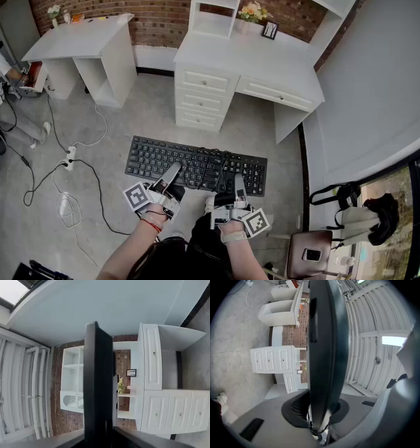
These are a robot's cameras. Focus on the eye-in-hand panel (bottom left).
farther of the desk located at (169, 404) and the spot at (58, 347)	the spot at (58, 347)
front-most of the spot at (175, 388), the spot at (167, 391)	the spot at (167, 391)
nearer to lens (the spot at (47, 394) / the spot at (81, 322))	the spot at (81, 322)
